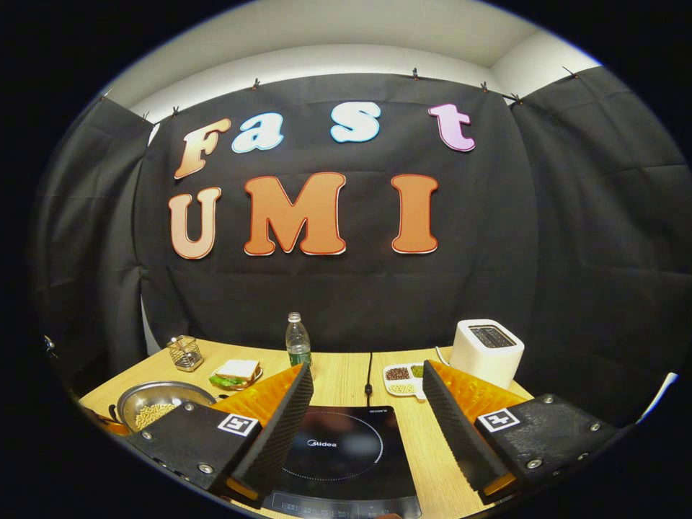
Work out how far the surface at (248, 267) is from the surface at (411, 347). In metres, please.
My estimate is 0.666 metres.
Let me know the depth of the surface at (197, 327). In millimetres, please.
Estimated at 828 millimetres.
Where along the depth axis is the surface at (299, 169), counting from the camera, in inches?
I'd estimate 29.3 inches.
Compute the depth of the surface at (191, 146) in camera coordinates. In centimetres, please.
Depth: 76.2 centimetres.
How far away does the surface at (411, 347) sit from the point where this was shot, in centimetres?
Around 74.2 centimetres.
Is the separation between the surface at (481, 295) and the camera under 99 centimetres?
yes
